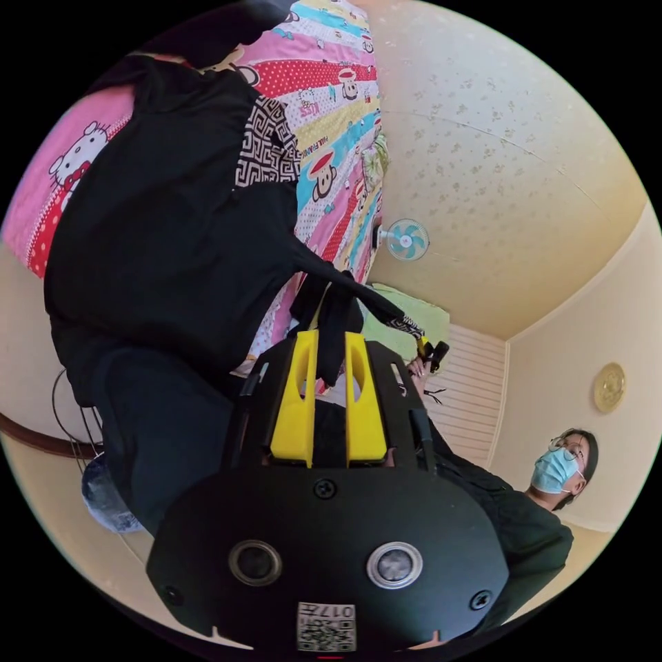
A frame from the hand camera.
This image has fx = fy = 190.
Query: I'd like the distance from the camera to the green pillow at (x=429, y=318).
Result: 2169 mm.
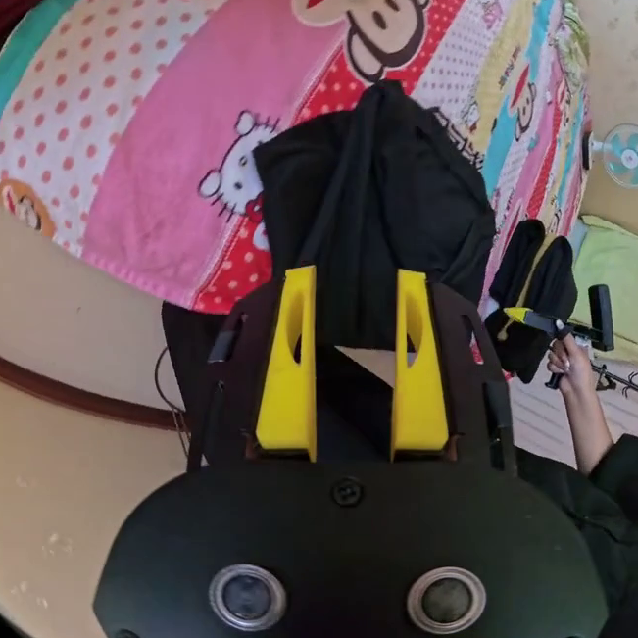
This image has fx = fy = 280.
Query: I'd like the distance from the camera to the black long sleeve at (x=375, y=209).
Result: 245 mm.
